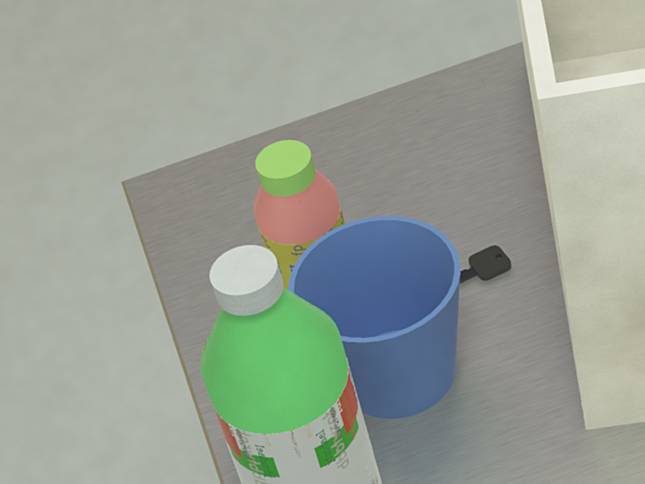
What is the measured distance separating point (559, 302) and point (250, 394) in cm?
24.4

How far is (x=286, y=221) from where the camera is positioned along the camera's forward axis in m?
0.929

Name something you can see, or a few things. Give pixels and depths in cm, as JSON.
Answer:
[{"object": "cup", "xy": [386, 298], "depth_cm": 94.3}]

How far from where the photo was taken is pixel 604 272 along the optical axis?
80.8 centimetres

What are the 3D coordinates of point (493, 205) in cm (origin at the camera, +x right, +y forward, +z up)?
(9.9, 101.6, 2.1)

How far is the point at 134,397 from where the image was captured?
2106mm

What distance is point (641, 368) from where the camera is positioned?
85.4cm

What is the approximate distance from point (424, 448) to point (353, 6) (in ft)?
5.719

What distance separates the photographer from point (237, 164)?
1.086 metres

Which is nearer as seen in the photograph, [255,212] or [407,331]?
[407,331]

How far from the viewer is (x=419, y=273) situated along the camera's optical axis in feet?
3.038

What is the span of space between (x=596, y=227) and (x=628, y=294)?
0.048 metres

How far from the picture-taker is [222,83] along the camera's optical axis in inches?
98.84

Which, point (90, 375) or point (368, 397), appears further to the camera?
point (90, 375)

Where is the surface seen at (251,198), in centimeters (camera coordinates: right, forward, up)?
(-4.3, 106.1, 2.6)

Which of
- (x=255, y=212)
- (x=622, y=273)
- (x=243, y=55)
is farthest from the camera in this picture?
(x=243, y=55)

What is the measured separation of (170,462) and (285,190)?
3.764 ft

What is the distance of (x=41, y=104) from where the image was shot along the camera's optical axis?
255.9 centimetres
